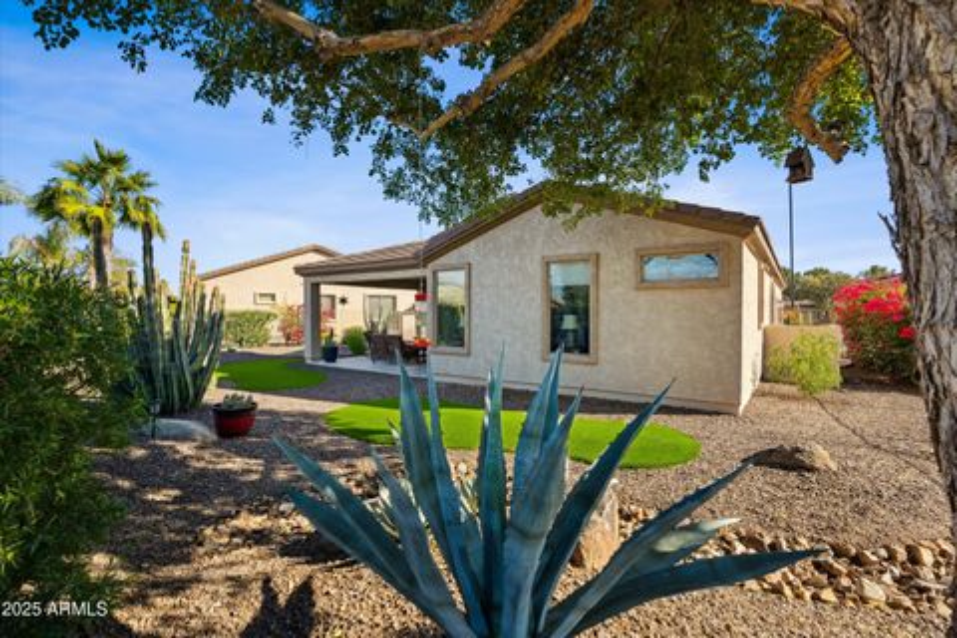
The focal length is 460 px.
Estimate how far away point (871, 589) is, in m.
2.930
